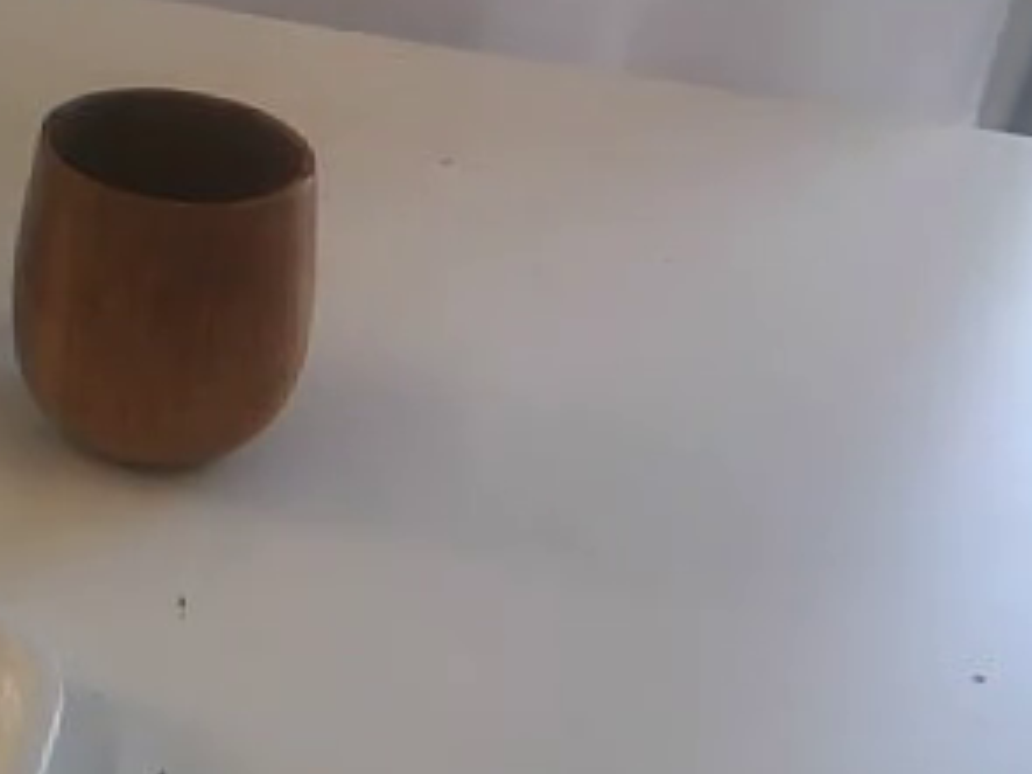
* **the brown wooden cup grasp width (cm):** 7
* **camera-to-brown wooden cup distance (cm):** 39
